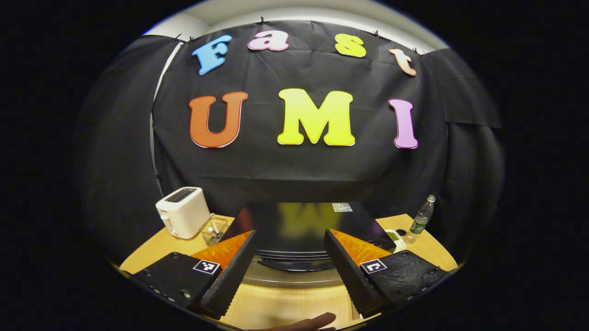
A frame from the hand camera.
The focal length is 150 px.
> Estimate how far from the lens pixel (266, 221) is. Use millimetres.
295 millimetres.
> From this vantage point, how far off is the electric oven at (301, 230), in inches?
10.4 inches.
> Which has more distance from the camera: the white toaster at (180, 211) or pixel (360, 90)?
Pixel (360, 90).
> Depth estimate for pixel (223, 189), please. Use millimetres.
641 millimetres.
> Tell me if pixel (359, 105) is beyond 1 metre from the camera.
No.
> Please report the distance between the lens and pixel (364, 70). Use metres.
0.533 metres.
